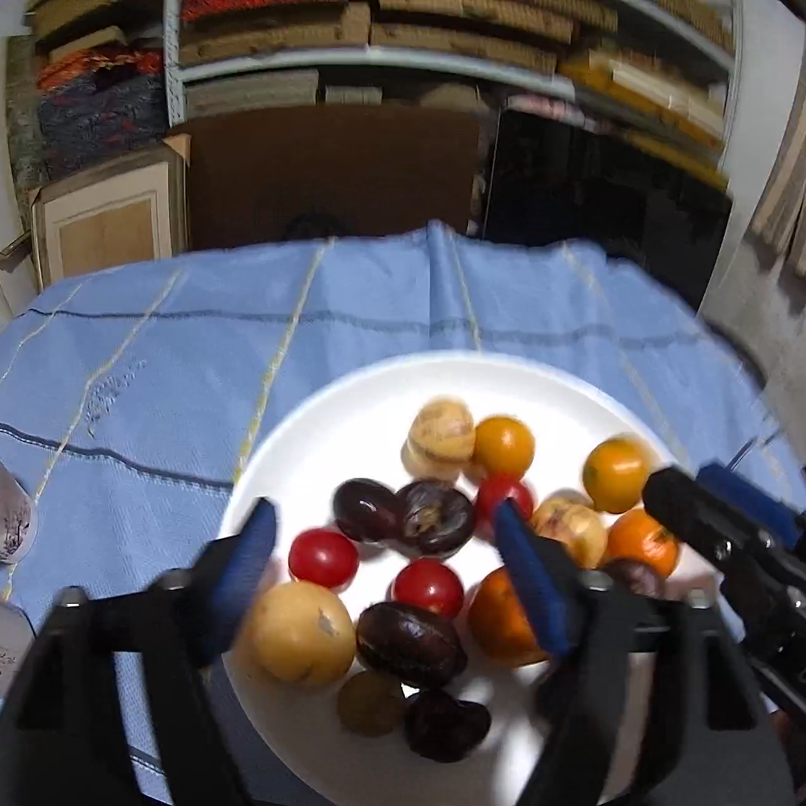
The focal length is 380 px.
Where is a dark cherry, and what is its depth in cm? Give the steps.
Location: (367, 508)
Endpoints: (333, 510), (402, 510)
Size in pixels = 402 − 333 = 69 px
Real size ≈ 2.9 cm
Distance from the camera = focal length × real size / size in pixels = 380 × 2.9 / 69 = 16.0 cm
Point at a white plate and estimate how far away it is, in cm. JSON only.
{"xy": [346, 432], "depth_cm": 20.1}
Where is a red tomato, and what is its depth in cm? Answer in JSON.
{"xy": [429, 586], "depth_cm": 13.5}
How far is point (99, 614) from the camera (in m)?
0.06
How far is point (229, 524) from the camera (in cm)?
14.6
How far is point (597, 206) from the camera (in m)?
0.89
